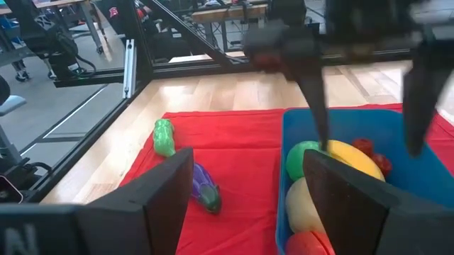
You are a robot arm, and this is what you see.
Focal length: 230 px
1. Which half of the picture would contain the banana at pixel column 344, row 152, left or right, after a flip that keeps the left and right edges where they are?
right
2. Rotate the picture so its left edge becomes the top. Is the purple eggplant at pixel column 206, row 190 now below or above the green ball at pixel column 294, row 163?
above
